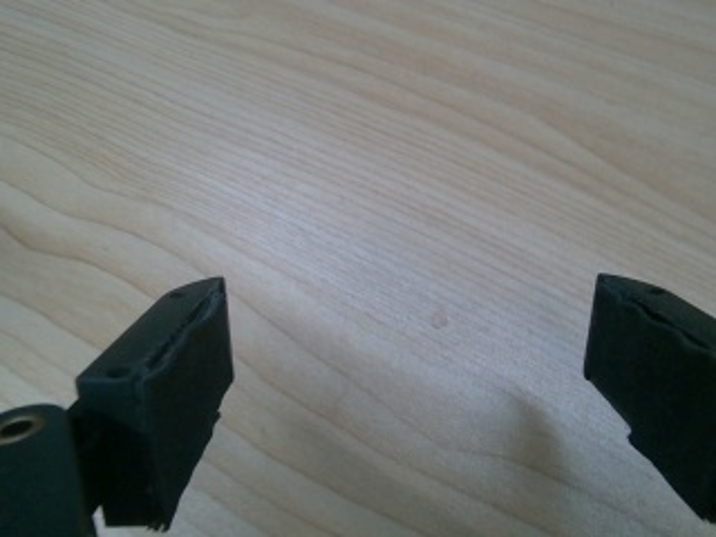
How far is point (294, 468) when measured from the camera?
113mm

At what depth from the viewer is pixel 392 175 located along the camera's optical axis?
156 millimetres

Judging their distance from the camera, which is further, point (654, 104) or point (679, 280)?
point (654, 104)

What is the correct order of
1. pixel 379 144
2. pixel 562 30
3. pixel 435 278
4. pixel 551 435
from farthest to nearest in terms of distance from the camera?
pixel 562 30 → pixel 379 144 → pixel 435 278 → pixel 551 435

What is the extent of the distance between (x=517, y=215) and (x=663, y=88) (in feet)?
0.27

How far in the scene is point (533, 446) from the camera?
113 mm

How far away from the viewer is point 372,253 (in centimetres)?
14.1

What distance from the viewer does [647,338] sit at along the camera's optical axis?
7.6cm

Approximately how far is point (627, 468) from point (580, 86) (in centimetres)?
12.9

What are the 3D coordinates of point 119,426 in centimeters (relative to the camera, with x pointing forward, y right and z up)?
(6.2, -3.0, -2.0)

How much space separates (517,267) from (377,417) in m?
0.06

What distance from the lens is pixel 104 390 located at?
0.06m

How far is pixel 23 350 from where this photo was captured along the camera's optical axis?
0.13 m

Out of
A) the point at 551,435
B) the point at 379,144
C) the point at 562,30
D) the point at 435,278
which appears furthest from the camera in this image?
the point at 562,30

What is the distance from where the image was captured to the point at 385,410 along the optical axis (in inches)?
4.68

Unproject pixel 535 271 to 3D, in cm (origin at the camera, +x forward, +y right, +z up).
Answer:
(13.6, 5.0, -0.1)

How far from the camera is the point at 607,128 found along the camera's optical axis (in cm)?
16.2

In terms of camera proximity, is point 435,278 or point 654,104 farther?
point 654,104

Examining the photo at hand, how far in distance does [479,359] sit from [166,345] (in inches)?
3.16

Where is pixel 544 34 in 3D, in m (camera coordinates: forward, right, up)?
(0.188, 0.073, 0.092)

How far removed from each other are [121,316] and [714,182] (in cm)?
18.1

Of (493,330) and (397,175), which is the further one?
(397,175)

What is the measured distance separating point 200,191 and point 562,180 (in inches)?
4.53
